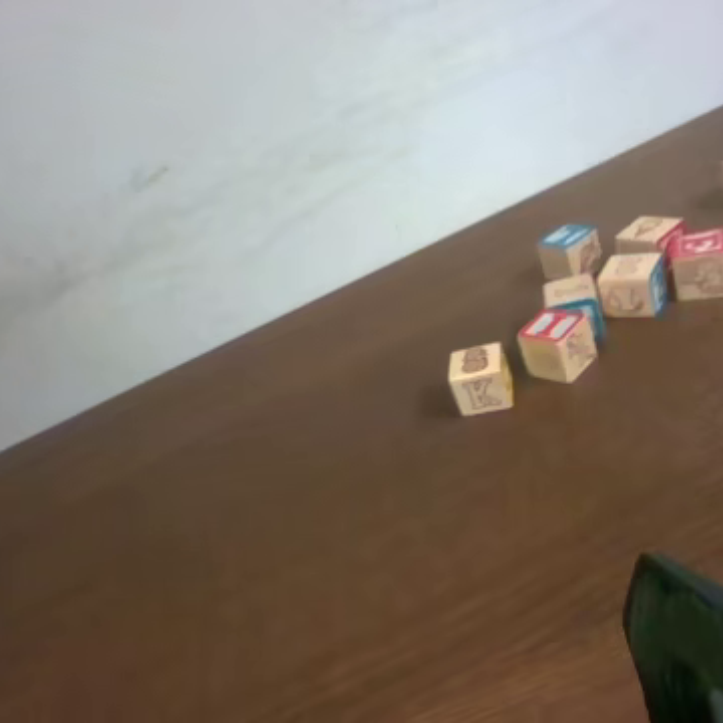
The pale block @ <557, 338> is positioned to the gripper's right.
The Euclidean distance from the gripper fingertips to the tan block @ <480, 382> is thirty centimetres.
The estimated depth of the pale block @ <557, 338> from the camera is thirty-seven centimetres.
